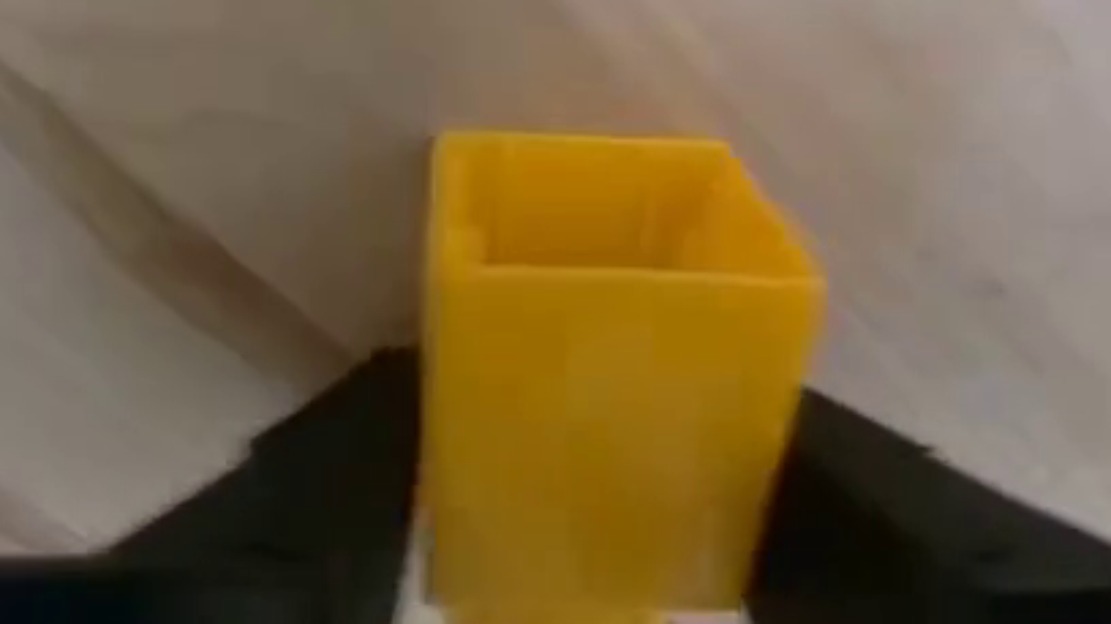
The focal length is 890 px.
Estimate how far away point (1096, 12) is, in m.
0.096
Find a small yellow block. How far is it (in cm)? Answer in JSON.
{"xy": [603, 363], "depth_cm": 7.1}
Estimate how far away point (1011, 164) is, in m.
0.103
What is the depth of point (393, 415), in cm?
8.2
